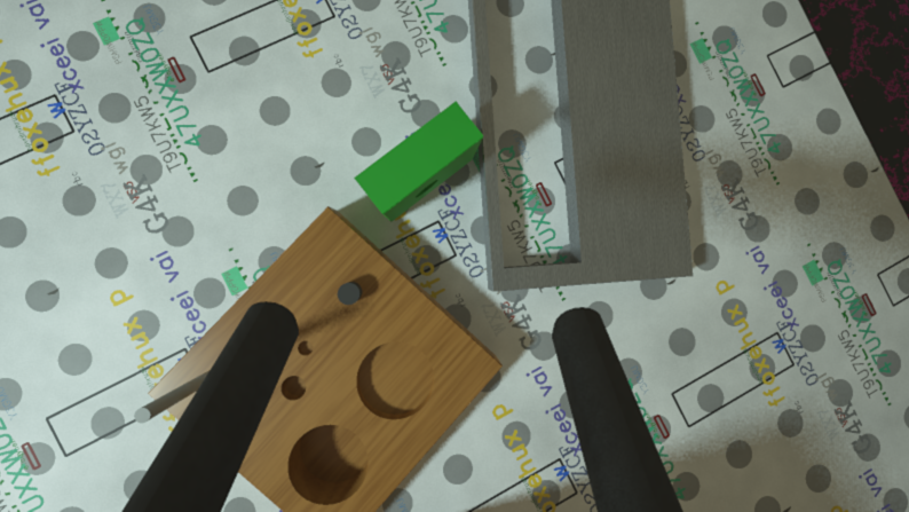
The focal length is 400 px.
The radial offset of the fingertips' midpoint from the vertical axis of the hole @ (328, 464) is 0.10 m.
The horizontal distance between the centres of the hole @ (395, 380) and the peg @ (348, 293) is 0.05 m.
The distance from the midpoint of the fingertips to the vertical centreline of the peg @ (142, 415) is 0.11 m.
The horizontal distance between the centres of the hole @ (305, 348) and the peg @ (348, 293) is 0.04 m.
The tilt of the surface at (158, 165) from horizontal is 0°.
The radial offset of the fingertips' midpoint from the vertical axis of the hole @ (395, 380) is 0.05 m.
